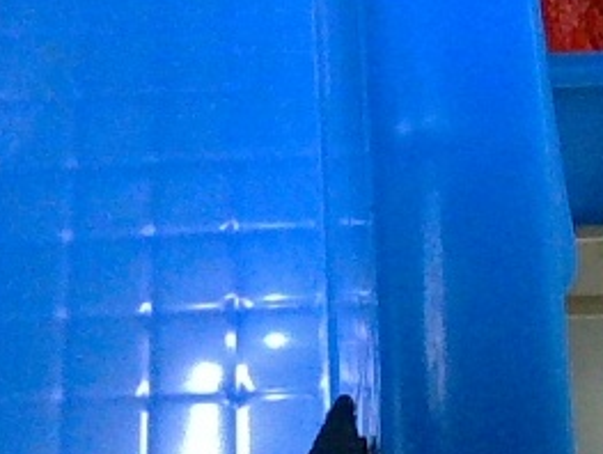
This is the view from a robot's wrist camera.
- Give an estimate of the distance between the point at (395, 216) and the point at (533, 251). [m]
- Approximately 0.012 metres.
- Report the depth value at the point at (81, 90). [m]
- Approximately 0.263 metres.
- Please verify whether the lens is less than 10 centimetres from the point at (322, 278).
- No.
